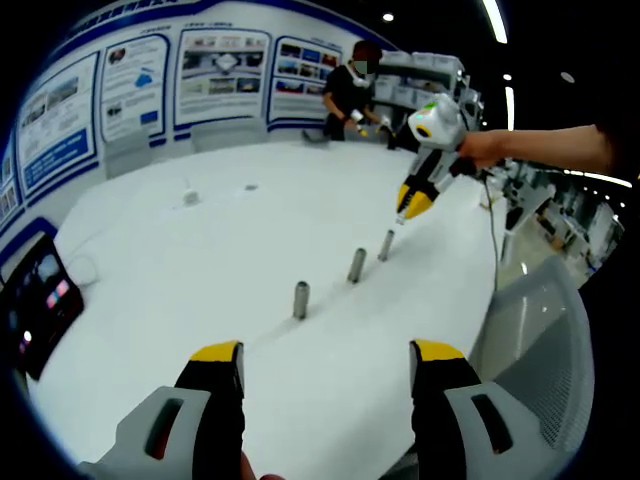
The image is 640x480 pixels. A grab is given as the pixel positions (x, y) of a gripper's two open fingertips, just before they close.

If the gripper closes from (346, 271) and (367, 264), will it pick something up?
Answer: Yes

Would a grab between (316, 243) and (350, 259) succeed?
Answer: No

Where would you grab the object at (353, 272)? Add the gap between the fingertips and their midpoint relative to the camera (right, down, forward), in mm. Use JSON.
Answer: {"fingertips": [[349, 256], [364, 279]], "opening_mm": 49, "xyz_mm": [47, 32, 295]}

